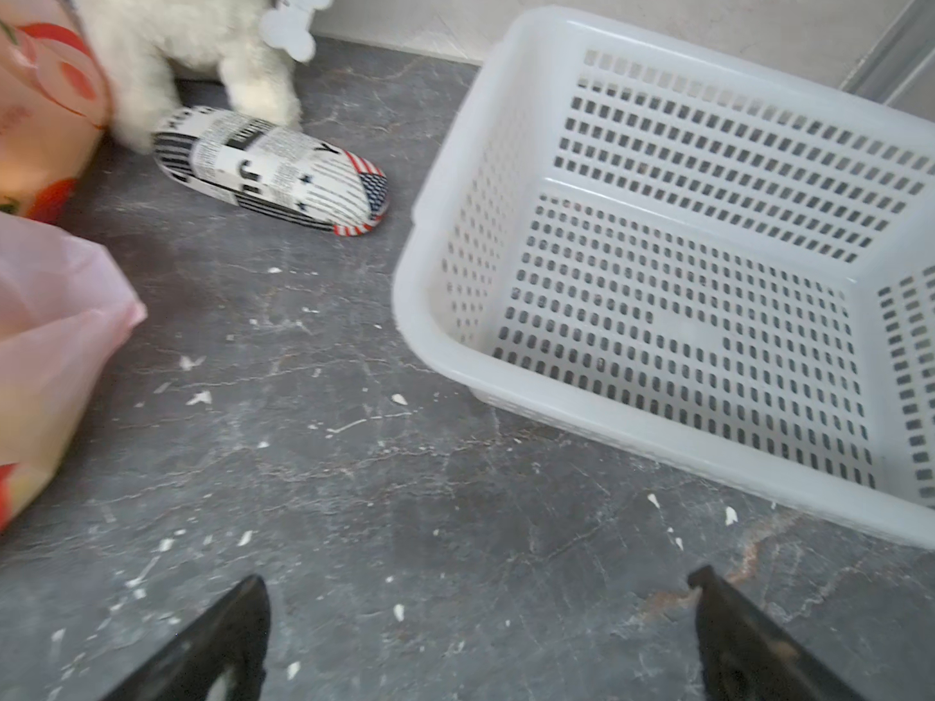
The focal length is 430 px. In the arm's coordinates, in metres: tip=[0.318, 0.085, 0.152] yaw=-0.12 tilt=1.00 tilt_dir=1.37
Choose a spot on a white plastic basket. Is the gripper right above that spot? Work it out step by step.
White plastic basket: pixel (765, 431)
Where the gripper would land: (455, 609)
Offset right in the picture ~ 0.193 m
Offset up in the picture ~ 0.096 m
Picture right, in the arm's axes = (cos(yaw), sin(yaw)) = (cos(-0.12), sin(-0.12)) = (0.993, -0.120)
Picture up, in the arm's axes = (-sin(yaw), cos(yaw)) = (0.120, 0.993)
Move = offset right * picture right + offset up * picture up = 0.193 * (0.993, -0.120) + 0.096 * (0.120, 0.993) = (0.203, 0.072) m
Target = tip + move = (0.318, 0.085) + (0.203, 0.072) = (0.521, 0.157) m
Distance to move = sqrt(0.203**2 + 0.072**2) = 0.215 m
Lined up (within 0.02 m)? 0.215 >= 0.02, so no
